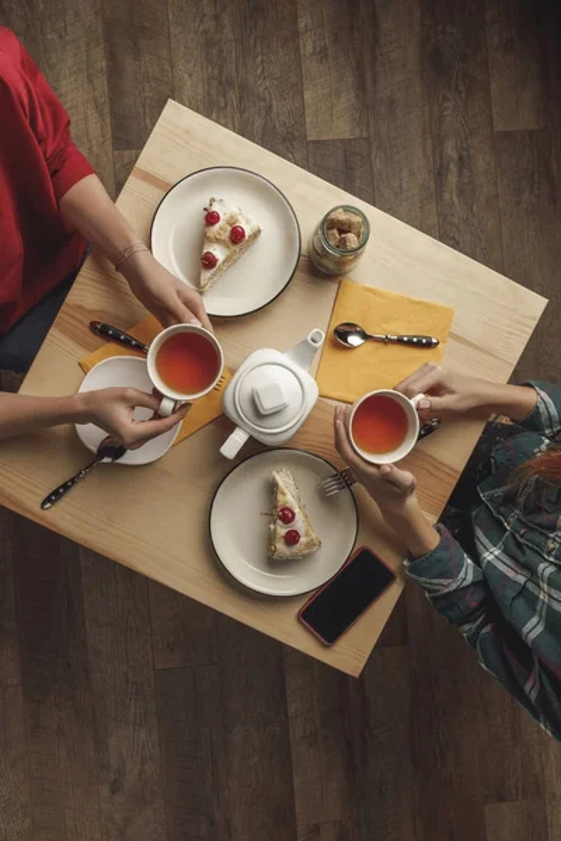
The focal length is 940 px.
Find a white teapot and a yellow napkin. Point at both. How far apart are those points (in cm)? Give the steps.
White teapot: at (271, 394), depth ≈ 123.4 cm
Yellow napkin: at (146, 337), depth ≈ 133.0 cm
Gap across the image ≈ 19.7 cm
Depth gap = 133.0 − 123.4 = 9.6 cm
Total distance = √(gap across the image² + depth gap²) = √(19.7² + 9.6²) = 21.9 cm
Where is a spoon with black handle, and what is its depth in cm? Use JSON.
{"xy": [362, 337], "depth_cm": 135.3}
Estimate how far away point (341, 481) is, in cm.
133.7
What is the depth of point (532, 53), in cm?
197.9
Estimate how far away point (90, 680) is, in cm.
183.0
